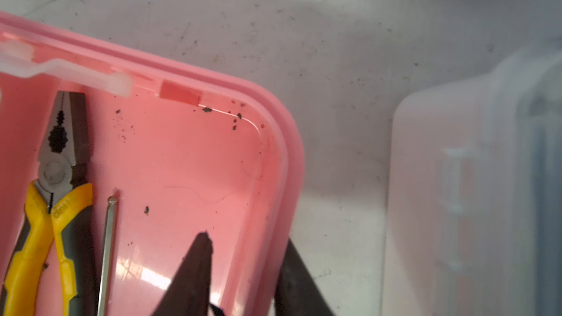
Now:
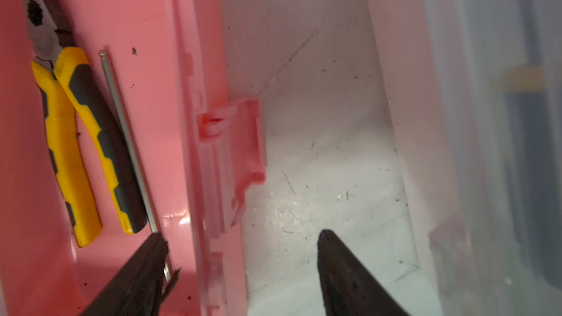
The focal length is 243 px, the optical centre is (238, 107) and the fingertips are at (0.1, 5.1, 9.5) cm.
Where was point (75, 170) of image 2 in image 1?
out of view
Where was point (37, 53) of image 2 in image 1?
[41, 178]
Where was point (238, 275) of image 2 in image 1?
out of view
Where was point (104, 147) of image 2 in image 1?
[72, 314]
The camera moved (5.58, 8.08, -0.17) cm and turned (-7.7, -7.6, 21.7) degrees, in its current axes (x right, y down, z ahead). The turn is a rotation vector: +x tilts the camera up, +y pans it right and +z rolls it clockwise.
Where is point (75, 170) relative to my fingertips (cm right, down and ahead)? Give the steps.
In image 1: out of view, so can't triangulate
Depth: about 16.8 cm
Right of the camera: about -11.3 cm
Down from the camera: about 4.1 cm
Offset = (right, down, depth) - fingertips = (-11.3, 4.1, 16.8) - (0.1, 5.1, 9.5) = (-11.4, -1.0, 7.3) cm
Between the fingers? no
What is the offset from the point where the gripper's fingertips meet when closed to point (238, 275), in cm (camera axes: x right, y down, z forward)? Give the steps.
In image 1: out of view, so can't triangulate
Depth: about 15.2 cm
Right of the camera: about 0.0 cm
Down from the camera: about 9.9 cm
Offset = (right, down, depth) - fingertips = (0.0, 9.9, 15.2) - (0.1, 5.1, 9.5) = (-0.1, 4.8, 5.7) cm
Between the fingers? no
